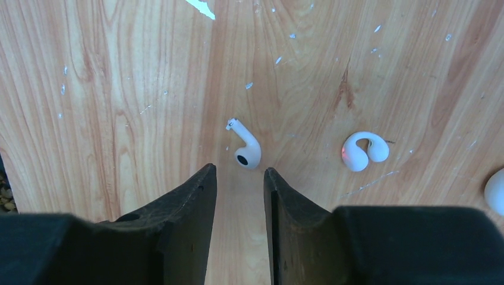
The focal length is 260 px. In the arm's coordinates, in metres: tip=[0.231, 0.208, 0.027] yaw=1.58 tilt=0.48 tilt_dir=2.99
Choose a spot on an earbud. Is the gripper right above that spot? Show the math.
Earbud: at (247, 154)
Where the gripper would land: (238, 159)
Offset right in the image: about 0.006 m
Offset up in the image: about 0.004 m
Image right, in the arm's axes = (cos(yaw), sin(yaw)) = (cos(1.58), sin(1.58)) = (-0.009, 1.000)
Image up, in the arm's axes = (-sin(yaw), cos(yaw)) = (-1.000, -0.009)
Move = offset right * image right + offset up * image up = 0.006 * (-0.009, 1.000) + 0.004 * (-1.000, -0.009) = (-0.004, 0.006) m
Target = tip + move = (0.231, 0.208) + (-0.004, 0.006) = (0.227, 0.214) m
Length of the move = sqrt((-0.004)^2 + 0.006^2) = 0.007 m
Lined up (within 0.02 m)? 0.007 < 0.02, so yes
